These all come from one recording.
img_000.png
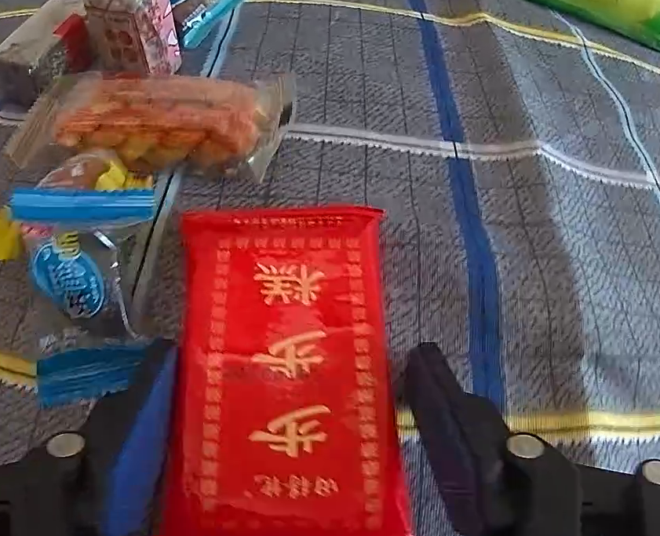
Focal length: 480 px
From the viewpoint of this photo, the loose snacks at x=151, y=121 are 16cm away.
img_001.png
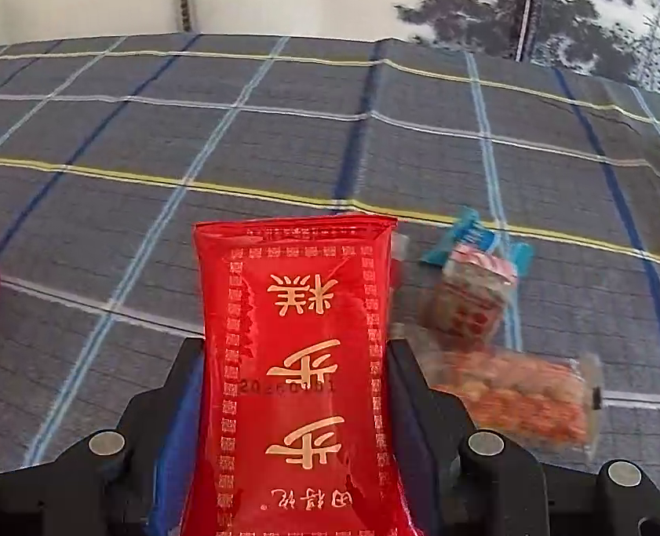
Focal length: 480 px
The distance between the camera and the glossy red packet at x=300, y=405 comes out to 11cm.
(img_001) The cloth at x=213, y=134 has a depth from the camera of 36cm.
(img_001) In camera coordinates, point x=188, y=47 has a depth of 49cm.
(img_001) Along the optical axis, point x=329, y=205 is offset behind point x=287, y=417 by 20cm.
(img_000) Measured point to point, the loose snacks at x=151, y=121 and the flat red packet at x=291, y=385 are 11cm apart.
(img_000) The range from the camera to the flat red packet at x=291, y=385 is 11cm.
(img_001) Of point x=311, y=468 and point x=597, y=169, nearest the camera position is point x=311, y=468.
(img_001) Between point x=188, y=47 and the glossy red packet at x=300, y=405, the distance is 50cm.
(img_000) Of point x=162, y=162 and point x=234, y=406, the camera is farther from point x=162, y=162.
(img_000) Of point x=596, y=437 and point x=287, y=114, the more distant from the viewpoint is point x=287, y=114.
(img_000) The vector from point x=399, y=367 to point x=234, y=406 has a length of 5cm.
